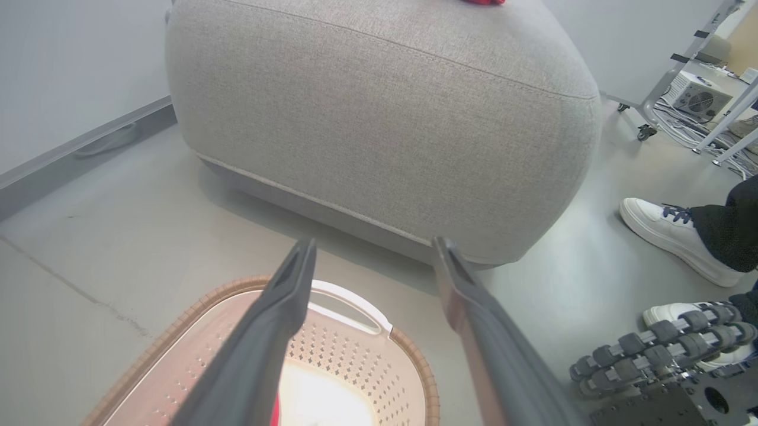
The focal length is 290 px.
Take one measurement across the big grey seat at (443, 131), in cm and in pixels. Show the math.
True size ≈ 52.6 cm
Edge pixels: (182, 131), (599, 131)
Apparent size = 599 − 182 = 417 px
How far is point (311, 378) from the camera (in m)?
0.325
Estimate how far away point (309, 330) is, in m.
0.289
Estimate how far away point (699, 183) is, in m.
0.914
